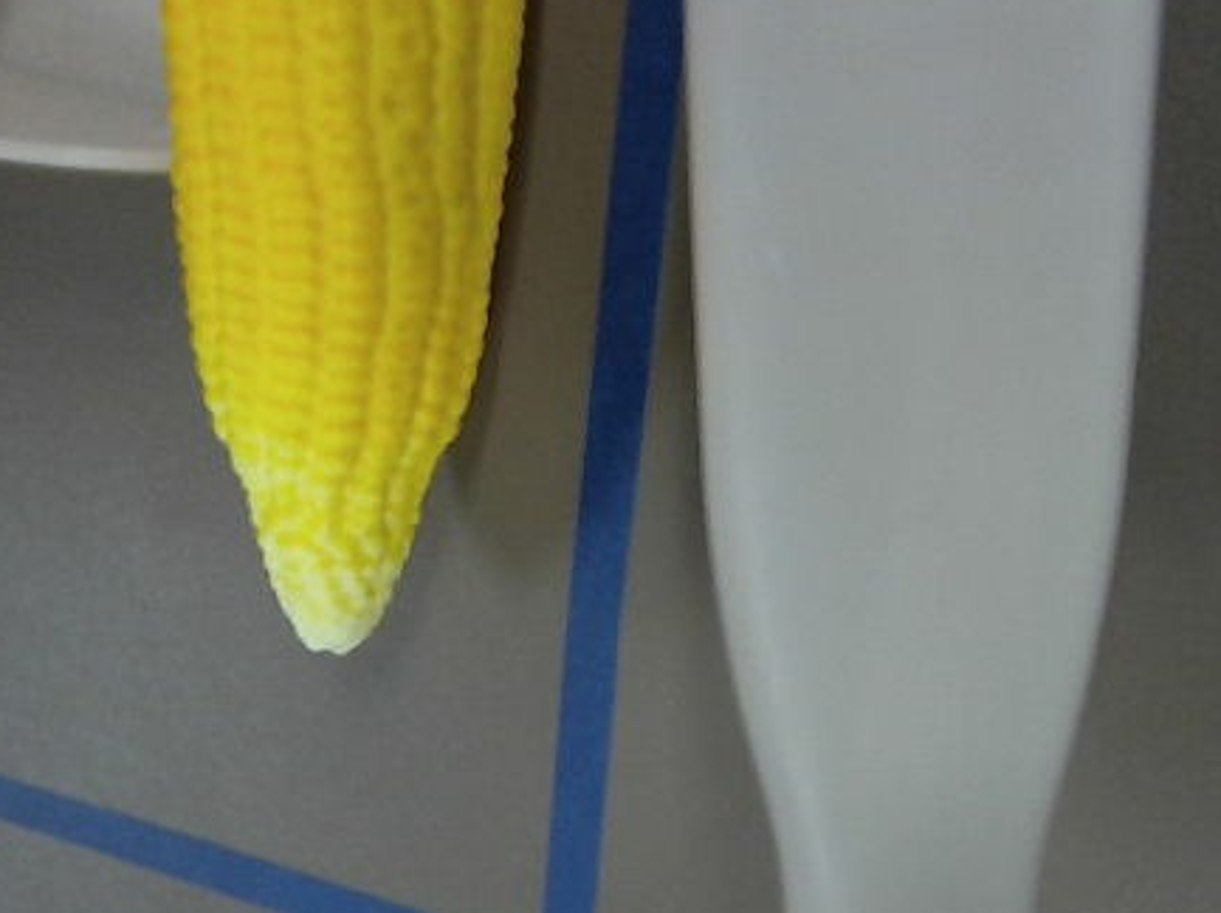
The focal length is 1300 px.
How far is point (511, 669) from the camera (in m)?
0.224
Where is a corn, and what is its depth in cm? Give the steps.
Pixel: (339, 4)
Edges: (184, 262), (492, 262)
Apparent span = 492 - 184 = 308 px
Real span ≈ 4.2 cm
Depth = focal length × real span / apparent span = 1300 × 4.2 / 308 = 17.7 cm
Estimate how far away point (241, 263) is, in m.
0.177
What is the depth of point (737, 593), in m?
0.108
